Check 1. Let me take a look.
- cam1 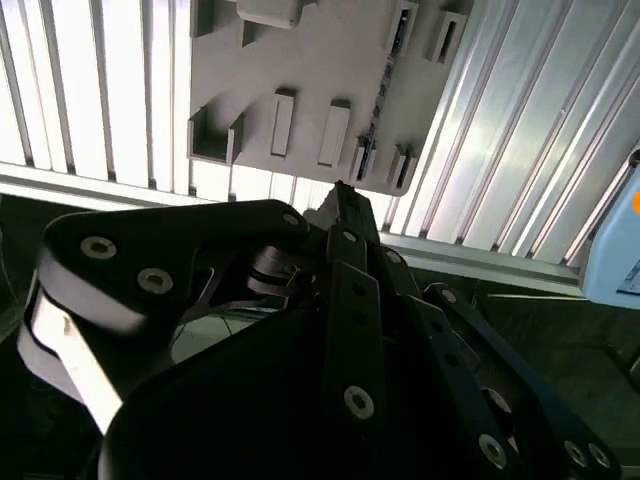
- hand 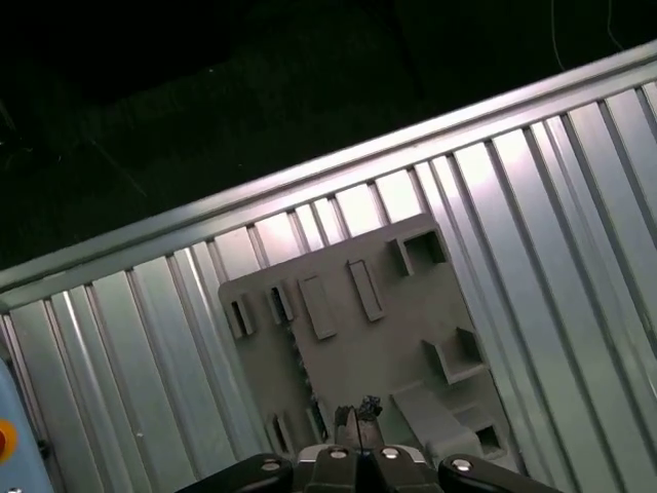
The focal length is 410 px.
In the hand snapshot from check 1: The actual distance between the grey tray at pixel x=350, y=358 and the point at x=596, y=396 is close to 9.2 inches.
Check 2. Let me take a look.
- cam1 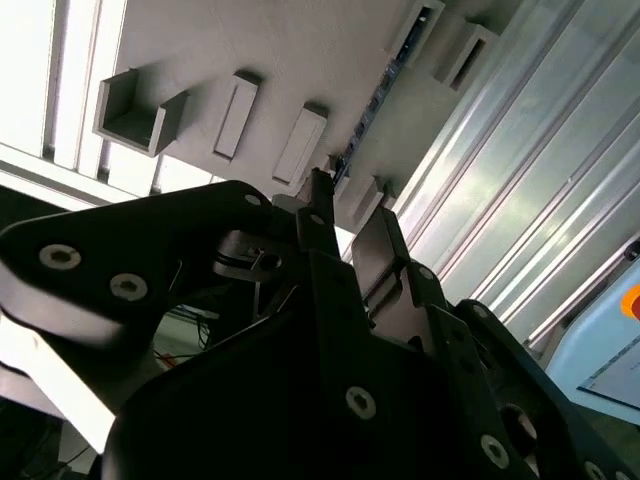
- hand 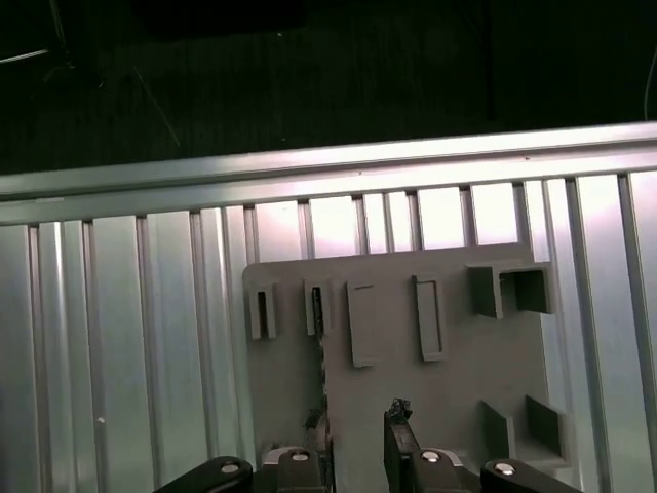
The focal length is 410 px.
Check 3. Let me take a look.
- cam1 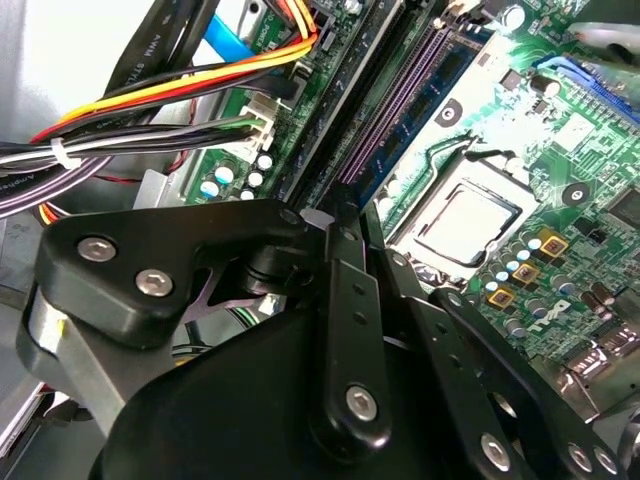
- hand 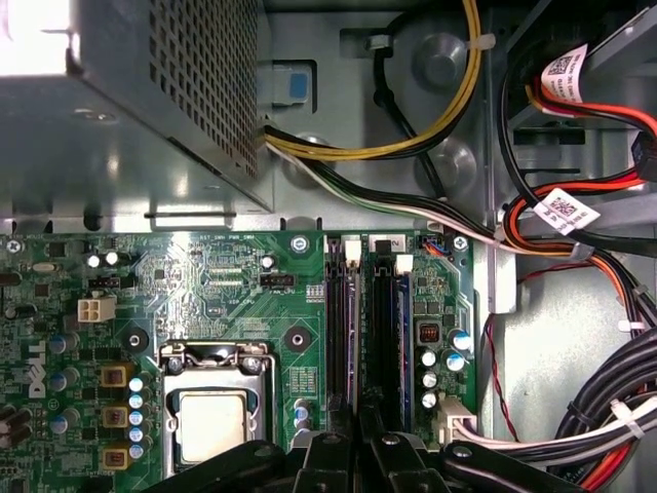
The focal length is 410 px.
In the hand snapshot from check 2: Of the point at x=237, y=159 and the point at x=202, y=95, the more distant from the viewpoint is the point at x=202, y=95.
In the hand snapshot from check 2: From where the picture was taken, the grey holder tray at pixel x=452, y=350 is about 11.3 inches away.
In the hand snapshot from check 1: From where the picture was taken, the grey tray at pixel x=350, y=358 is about 14.4 inches away.
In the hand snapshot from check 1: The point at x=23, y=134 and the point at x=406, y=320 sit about 51.4 inches from each other.
